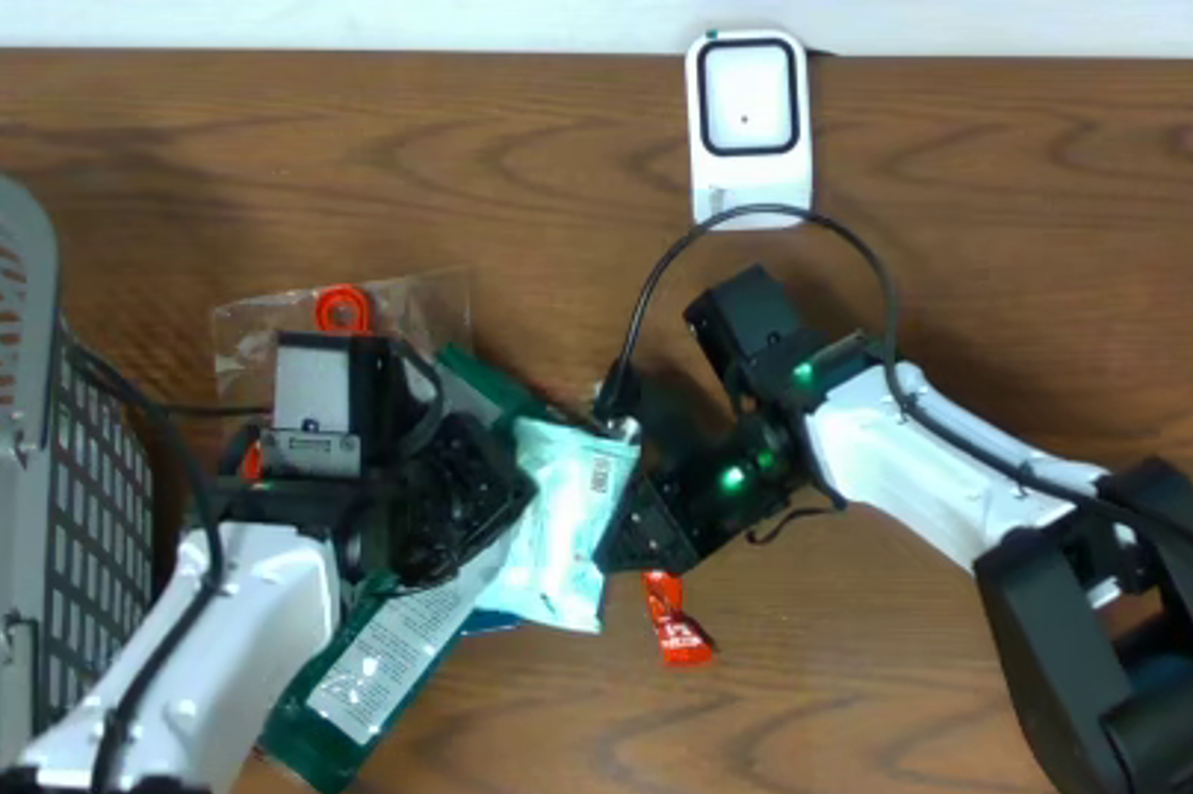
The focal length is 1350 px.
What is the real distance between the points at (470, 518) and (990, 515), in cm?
33.5
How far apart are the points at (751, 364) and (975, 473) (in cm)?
21.2
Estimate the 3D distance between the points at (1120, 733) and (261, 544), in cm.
37.1
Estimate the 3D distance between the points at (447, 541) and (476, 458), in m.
0.05
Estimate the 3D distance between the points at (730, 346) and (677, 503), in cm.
10.1
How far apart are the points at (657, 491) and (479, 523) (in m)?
0.11
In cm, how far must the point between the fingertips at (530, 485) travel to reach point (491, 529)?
8.5
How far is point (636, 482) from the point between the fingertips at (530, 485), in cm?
9.8
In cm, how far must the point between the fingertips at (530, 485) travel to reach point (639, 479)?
10.0
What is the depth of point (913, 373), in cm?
68.0
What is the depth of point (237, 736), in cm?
52.9
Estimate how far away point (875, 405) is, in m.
0.67
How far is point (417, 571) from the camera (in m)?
0.81
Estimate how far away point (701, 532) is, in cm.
82.5
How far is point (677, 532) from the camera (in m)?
0.81
